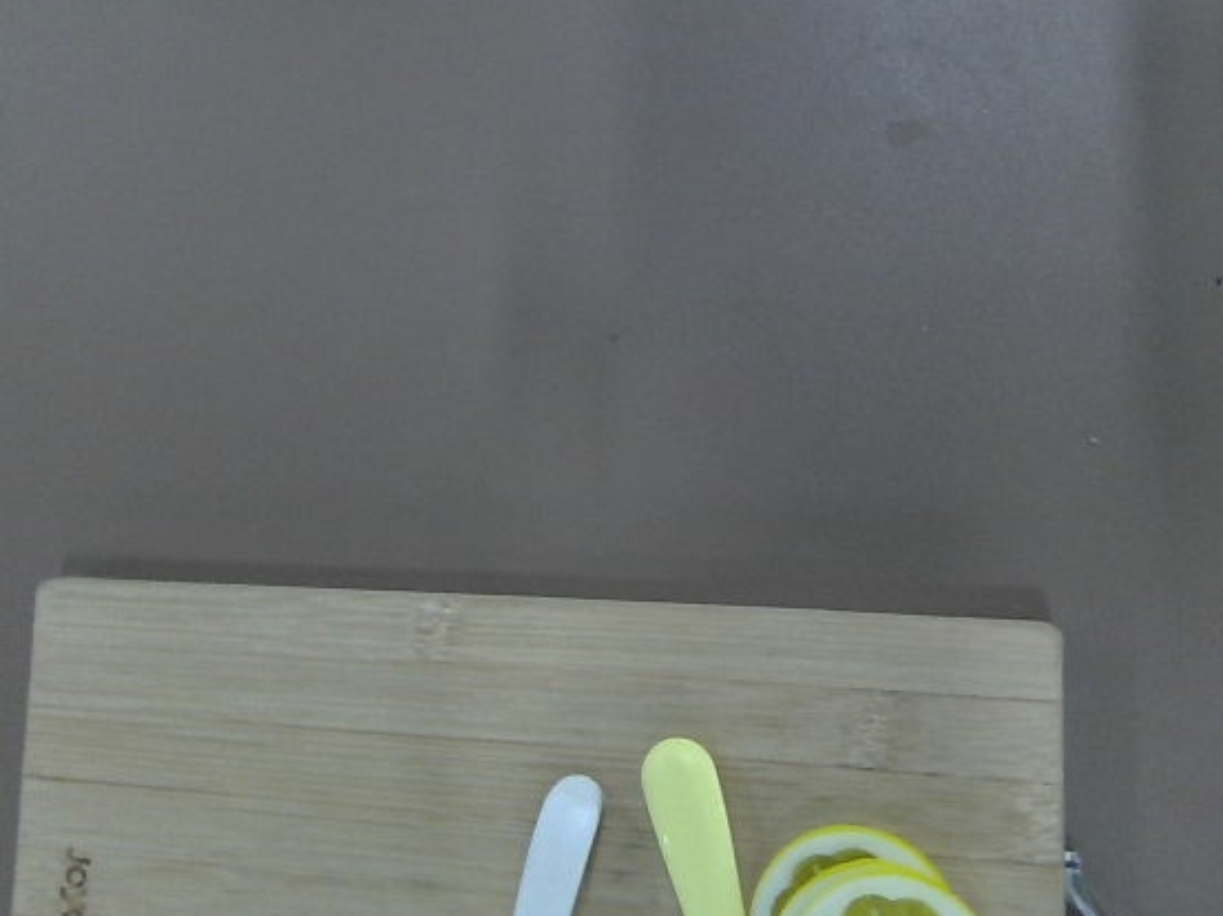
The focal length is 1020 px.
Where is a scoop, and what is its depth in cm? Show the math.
Location: (686, 802)
Opposite edges: (661, 852), (729, 835)
Apparent size = √((729 − 661)² + (852 − 835)²) = 70 px
Actual size ≈ 2.0 cm
Distance = focal length × actual size / apparent size = 1020 × 2.0 / 70 = 29.1 cm
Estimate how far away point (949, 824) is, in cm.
28.6
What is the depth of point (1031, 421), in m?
0.308
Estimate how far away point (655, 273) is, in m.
0.332
